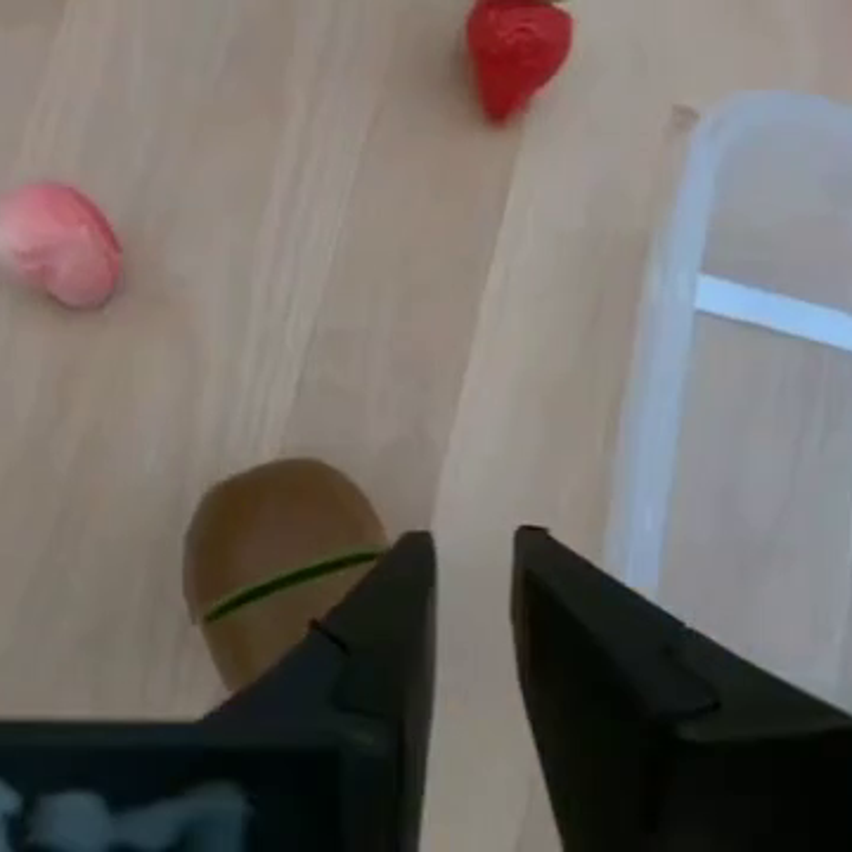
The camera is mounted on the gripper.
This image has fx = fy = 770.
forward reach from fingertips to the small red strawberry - 14.6 centimeters
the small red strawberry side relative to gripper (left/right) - right
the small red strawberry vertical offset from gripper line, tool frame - 8.1 centimeters up
